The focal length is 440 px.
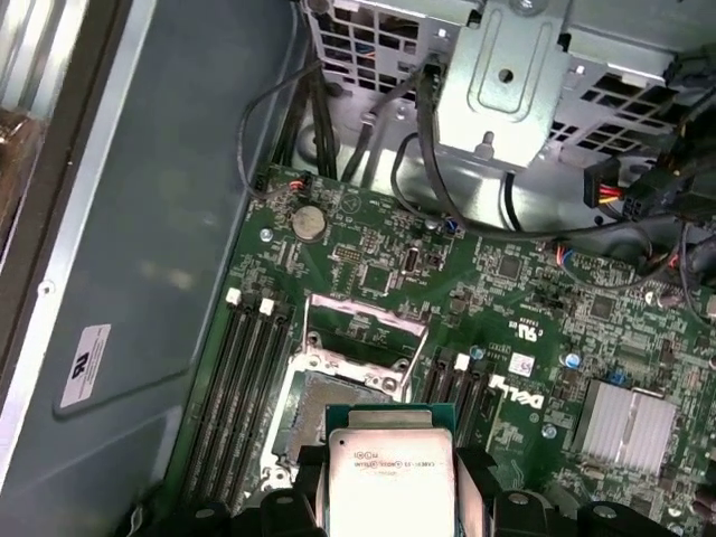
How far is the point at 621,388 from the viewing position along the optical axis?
25.1 centimetres

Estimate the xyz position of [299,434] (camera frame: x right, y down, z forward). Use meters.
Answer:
(-0.035, 0.095, 0.263)

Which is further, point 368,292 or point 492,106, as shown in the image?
point 368,292

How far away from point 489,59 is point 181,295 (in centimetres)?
18.2

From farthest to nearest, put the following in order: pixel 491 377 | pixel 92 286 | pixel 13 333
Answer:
pixel 491 377
pixel 92 286
pixel 13 333

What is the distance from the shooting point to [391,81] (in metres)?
0.259

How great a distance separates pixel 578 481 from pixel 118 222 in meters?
0.274

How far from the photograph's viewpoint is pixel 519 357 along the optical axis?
0.854 ft

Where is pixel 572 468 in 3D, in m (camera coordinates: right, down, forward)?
(0.125, 0.113, 0.256)

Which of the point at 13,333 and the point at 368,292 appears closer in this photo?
the point at 13,333

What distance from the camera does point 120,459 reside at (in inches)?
8.52

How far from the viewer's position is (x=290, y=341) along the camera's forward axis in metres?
0.268

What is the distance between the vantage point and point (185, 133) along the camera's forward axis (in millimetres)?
180

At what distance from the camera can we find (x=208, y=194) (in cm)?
22.1

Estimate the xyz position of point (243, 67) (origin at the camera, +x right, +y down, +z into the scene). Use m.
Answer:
(-0.056, -0.102, 0.216)

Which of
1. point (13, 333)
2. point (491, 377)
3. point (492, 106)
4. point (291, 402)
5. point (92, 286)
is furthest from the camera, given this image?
point (291, 402)

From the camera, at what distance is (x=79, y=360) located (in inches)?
6.21

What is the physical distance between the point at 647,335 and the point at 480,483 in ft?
0.634

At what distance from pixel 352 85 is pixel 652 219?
192mm

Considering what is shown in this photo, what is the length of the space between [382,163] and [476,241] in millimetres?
78

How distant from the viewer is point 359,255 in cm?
26.9

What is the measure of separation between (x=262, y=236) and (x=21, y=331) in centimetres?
15.8

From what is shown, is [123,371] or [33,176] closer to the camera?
[33,176]
